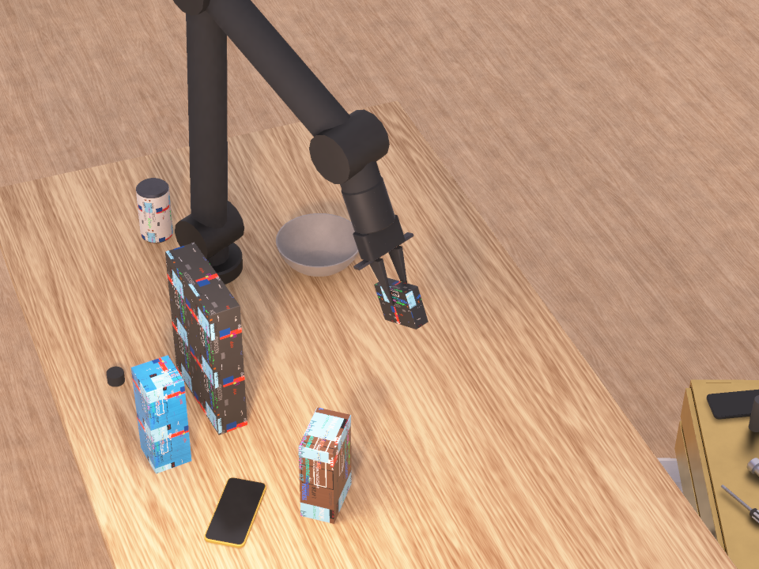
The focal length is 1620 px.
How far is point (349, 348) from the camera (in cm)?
304.9
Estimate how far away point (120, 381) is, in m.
2.960
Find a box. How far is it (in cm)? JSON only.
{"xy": [403, 305], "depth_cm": 282.0}
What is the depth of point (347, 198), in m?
2.738
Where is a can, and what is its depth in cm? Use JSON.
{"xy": [154, 210], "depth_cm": 322.6}
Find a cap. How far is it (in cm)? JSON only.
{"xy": [115, 376], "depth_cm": 295.4}
